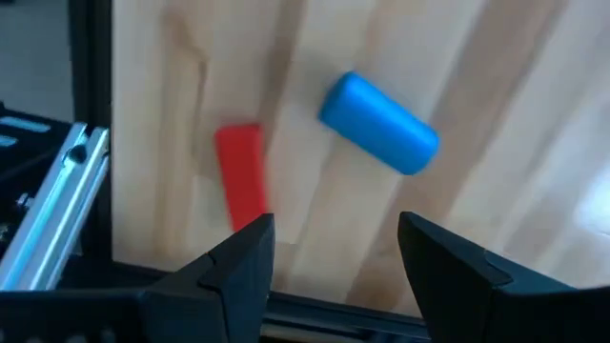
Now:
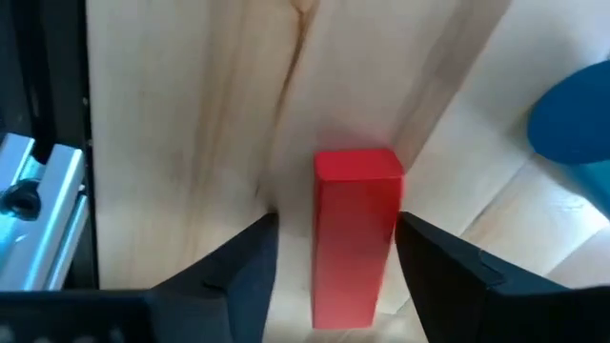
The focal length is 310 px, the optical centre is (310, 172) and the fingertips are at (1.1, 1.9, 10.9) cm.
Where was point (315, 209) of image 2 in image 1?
[220, 162]
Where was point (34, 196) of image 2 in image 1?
[84, 152]
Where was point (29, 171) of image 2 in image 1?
[82, 140]
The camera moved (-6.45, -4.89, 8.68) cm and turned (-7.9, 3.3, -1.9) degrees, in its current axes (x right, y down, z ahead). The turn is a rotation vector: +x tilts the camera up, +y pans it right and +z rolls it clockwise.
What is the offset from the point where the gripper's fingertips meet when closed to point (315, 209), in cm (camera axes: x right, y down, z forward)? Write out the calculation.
Same point in image 1: (220, 162)
Lens distortion: small
Without the rotation = (220, 162) rotated by (7.9, -3.3, 1.9) degrees = (200, 115)
Shift in x = 200 - 315 = -115 px
Pixels from centre = 200 - 310 = -110 px
Depth = (focal length × move right - pixels from centre × move ahead) / shift = (310 × (-6.45) - (-110) × 8.68) / (-115) = (-1999.5 - (-954.8)) / (-115) = -1044.7 / (-115) = 9.1 cm
Right of the camera = (x - centre x) × depth / focal length = (315 - 310) × 9.1 / 310 = 0.1 cm
Down from the camera = (y - centre y) × depth / focal length = (209 - 172) × 9.1 / 310 = 1.1 cm
Offset = (right, down, depth) - fingertips = (0.1, 1.1, 9.1) - (1.1, 1.9, 10.9) = (-1.0, -0.8, -1.8) cm
Would closing now pinch that exact spot? maybe
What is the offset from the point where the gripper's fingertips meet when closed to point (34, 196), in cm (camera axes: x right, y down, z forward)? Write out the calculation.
Same point in image 1: (84, 152)
Lens distortion: small
Without the rotation = (84, 152) rotated by (7.9, -3.3, 1.9) degrees = (52, 98)
Shift in y = 98 - 196 = -98 px
Pixels from centre = 98 - 172 = -74 px
Depth = (focal length × move down - pixels from centre × move ahead) / shift = (310 × (-4.89) - (-74) × 8.68) / (-98) = (-1515.9 - (-642.32)) / (-98) = -873.58 / (-98) = 8.9 cm
Right of the camera = (x - centre x) × depth / focal length = (34 - 310) × 8.9 / 310 = -7.9 cm
Down from the camera = (y - centre y) × depth / focal length = (196 - 172) × 8.9 / 310 = 0.7 cm
Offset = (right, down, depth) - fingertips = (-7.9, 0.7, 8.9) - (1.1, 1.9, 10.9) = (-9.0, -1.2, -2.0) cm
Would closing now pinch that exact spot? no
